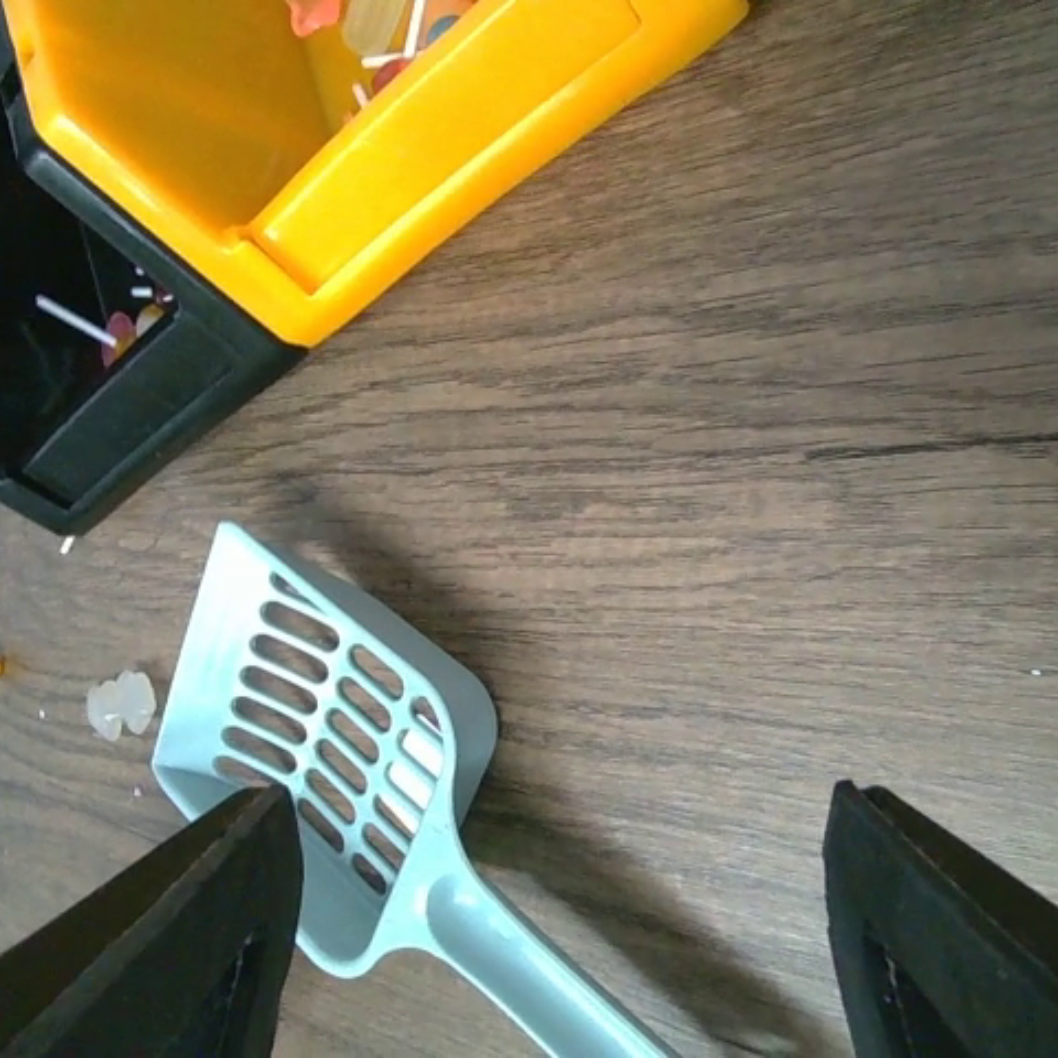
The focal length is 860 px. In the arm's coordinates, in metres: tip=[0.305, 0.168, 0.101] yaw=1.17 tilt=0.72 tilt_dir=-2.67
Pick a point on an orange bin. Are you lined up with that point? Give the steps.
Orange bin: pixel (221, 126)
Going straight down, the gripper lands at: (812, 704)
Gap right in the picture ≈ -0.112 m
Gap up in the picture ≈ 0.122 m
Picture right, in the arm's axes = (cos(yaw), sin(yaw)) = (cos(1.17), sin(1.17)) = (0.390, 0.921)
Picture up, in the arm's axes = (-sin(yaw), cos(yaw)) = (-0.921, 0.390)
Move = gap right × picture right + gap up × picture up = -0.112 × (0.390, 0.921) + 0.122 × (-0.921, 0.390) = (-0.156, -0.056) m
Target = tip + move = (0.305, 0.168) + (-0.156, -0.056) = (0.149, 0.112) m
Length of the move = √((-0.156)² + (-0.056)²) = 0.166 m
Lined up (within 0.02 m)? 0.166 ≥ 0.02, so no
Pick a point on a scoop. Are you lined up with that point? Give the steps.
Scoop: pixel (309, 693)
Going straight down, the gripper lands at: (812, 704)
Gap right in the picture ≈ -0.146 m
Gap up in the picture ≈ -0.013 m
Picture right, in the arm's axes = (cos(yaw), sin(yaw)) = (cos(1.17), sin(1.17)) = (0.390, 0.921)
Picture up, in the arm's axes = (-sin(yaw), cos(yaw)) = (-0.921, 0.390)
Move = gap right × picture right + gap up × picture up = -0.146 × (0.390, 0.921) + (-0.013) × (-0.921, 0.390) = (-0.045, -0.140) m
Target = tip + move = (0.305, 0.168) + (-0.045, -0.140) = (0.260, 0.028) m
Length of the move = √((-0.045)² + (-0.140)²) = 0.147 m
Lined up (within 0.02 m)? 0.147 ≥ 0.02, so no
